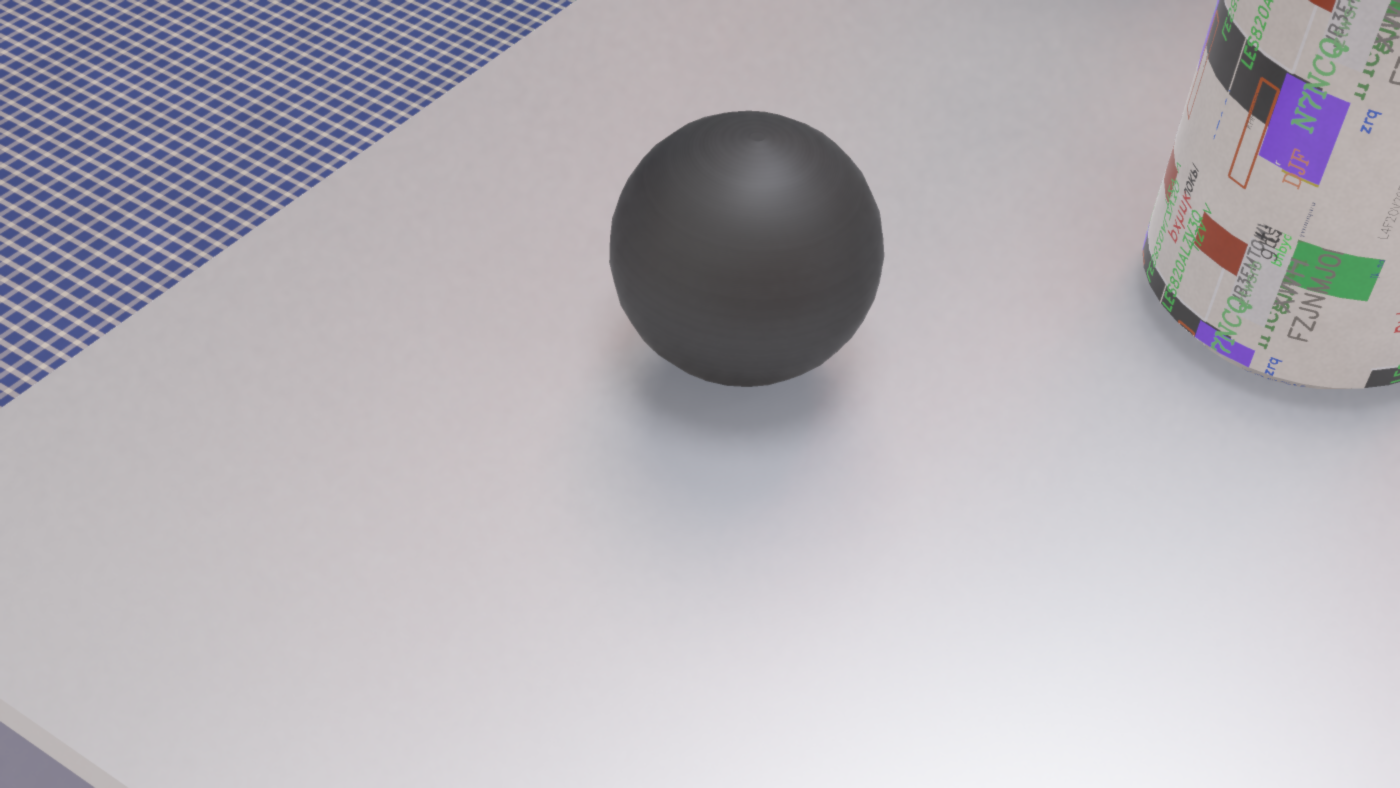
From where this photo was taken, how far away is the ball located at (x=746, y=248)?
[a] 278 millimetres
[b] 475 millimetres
[a] 278 millimetres

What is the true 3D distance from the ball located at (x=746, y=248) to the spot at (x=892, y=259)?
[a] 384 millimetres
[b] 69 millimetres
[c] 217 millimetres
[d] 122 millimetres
[b] 69 millimetres

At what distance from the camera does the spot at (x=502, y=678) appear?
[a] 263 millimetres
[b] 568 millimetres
[a] 263 millimetres

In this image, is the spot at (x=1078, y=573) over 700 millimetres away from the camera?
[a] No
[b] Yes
[a] No

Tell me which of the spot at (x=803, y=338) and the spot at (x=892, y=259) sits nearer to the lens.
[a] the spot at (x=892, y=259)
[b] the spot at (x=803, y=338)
[b] the spot at (x=803, y=338)

